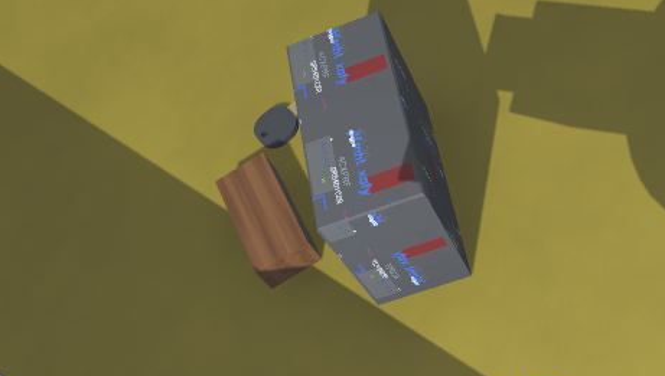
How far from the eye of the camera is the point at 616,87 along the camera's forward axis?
404 mm

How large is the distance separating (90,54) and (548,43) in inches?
10.12

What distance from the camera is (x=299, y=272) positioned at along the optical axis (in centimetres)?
41.5

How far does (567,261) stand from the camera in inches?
14.65

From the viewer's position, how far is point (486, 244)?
389 mm

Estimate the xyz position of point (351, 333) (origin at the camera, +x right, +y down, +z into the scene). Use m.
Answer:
(0.008, 0.060, 0.391)

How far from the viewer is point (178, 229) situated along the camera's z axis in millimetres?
452

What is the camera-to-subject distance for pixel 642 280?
0.36m

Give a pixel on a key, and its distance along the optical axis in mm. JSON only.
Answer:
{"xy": [277, 126], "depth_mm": 457}

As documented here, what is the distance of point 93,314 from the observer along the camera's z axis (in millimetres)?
445

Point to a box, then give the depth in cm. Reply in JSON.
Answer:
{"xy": [374, 162], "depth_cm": 34.3}

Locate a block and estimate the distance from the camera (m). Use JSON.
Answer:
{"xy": [267, 221], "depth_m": 0.415}

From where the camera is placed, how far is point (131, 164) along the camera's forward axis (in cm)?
48.4

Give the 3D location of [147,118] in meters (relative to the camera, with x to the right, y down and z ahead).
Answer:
(-0.095, -0.036, 0.496)
